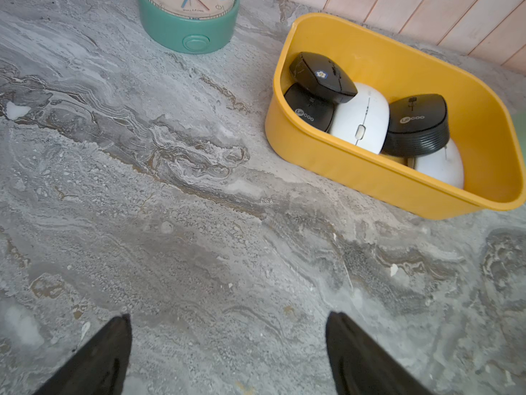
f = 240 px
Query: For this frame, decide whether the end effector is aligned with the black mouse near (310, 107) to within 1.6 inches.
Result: no
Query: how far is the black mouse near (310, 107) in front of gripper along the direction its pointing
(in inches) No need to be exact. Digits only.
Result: 7
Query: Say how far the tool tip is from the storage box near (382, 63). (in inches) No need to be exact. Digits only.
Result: 13
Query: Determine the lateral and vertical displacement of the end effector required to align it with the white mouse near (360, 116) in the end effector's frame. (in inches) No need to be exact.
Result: right: 5, up: 1
